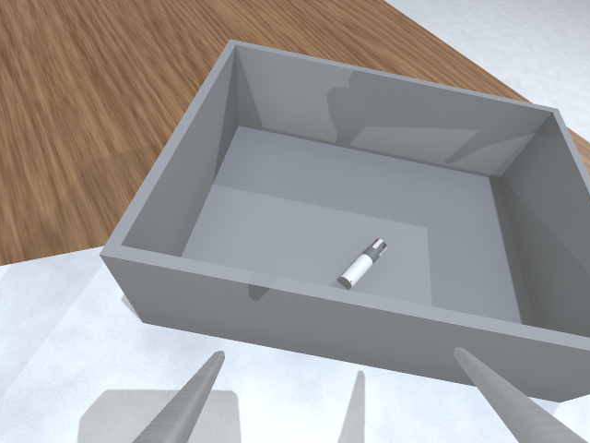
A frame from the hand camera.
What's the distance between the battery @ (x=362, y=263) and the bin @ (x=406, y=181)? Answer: 105mm.
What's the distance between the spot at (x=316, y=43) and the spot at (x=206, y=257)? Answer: 326mm.
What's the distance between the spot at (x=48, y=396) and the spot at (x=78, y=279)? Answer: 67mm.
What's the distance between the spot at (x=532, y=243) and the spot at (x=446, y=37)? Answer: 2268mm.
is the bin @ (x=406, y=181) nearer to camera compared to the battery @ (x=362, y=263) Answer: No.
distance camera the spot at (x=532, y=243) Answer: 255mm.
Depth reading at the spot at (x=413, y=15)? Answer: 2222mm.
